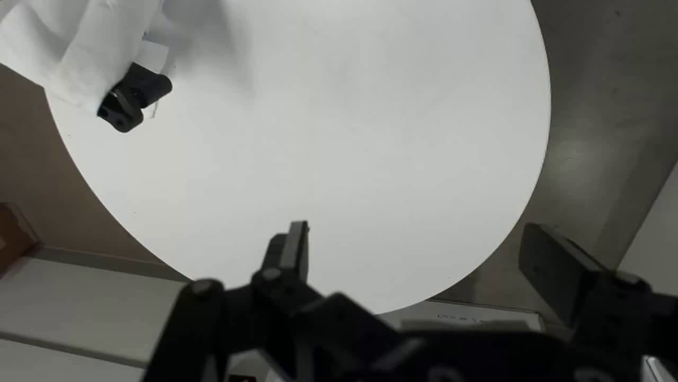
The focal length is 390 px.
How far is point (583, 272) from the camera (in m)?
0.125
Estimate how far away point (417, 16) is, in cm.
53.7
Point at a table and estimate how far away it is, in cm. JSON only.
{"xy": [339, 132], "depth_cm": 65.9}
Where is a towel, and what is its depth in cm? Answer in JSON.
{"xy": [79, 53], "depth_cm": 40.8}
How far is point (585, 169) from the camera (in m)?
1.343
